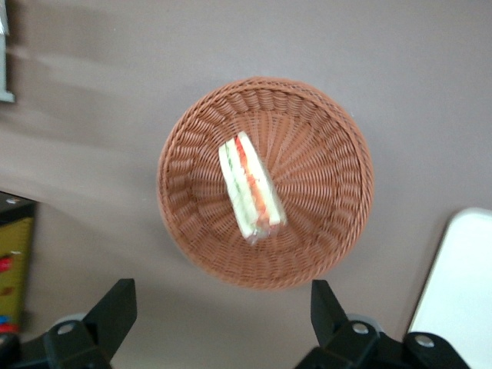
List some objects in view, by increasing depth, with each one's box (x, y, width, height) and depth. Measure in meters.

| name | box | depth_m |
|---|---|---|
| wrapped sandwich | [218, 132, 69, 112] | 0.345 |
| round wicker basket | [158, 77, 215, 212] | 0.431 |
| yellow black box | [0, 192, 36, 142] | 0.444 |
| light gray plastic object | [409, 208, 83, 161] | 0.472 |

